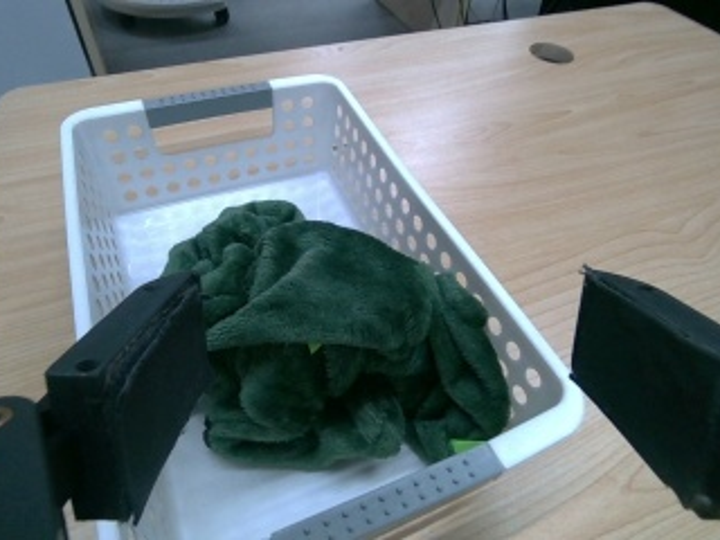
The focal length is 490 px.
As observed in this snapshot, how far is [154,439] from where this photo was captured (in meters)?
0.07

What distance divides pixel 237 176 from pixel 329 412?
193 millimetres

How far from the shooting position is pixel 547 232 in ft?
1.17

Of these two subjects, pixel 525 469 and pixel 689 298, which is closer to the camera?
pixel 525 469

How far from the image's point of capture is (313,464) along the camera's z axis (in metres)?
0.22

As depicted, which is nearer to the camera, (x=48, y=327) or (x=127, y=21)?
(x=48, y=327)

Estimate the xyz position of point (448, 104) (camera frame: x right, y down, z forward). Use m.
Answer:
(0.082, -0.154, 0.456)

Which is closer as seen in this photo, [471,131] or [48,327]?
[48,327]

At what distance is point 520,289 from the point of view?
1.047ft

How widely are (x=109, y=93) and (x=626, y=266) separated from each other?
441 millimetres

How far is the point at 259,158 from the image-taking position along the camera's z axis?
34.0cm

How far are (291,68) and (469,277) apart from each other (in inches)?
13.31

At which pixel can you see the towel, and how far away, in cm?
(336, 327), 18.2 cm

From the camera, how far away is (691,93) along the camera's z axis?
0.51 m

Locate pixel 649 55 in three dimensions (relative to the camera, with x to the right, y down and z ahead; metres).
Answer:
(0.326, -0.243, 0.561)

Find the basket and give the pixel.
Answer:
(538,410)

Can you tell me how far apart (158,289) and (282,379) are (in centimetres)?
11.6

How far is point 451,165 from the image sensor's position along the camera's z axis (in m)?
0.40

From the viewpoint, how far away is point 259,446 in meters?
0.22
